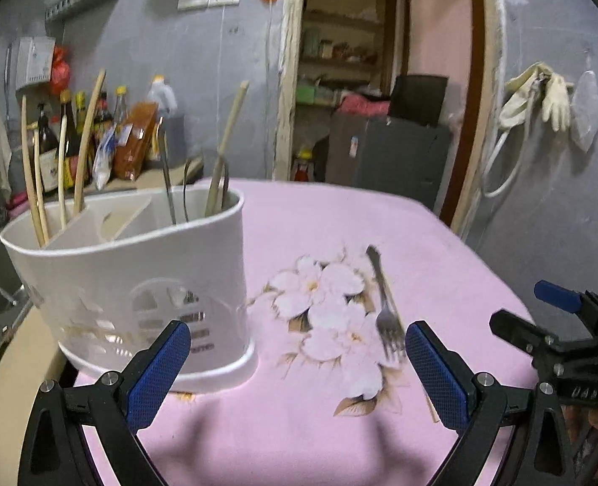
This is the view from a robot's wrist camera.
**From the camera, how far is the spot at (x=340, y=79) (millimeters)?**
About 1638 mm.

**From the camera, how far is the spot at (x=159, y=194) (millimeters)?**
About 146 mm.

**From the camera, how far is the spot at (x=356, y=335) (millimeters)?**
About 211 mm.

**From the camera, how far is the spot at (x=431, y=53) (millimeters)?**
About 1089 mm.

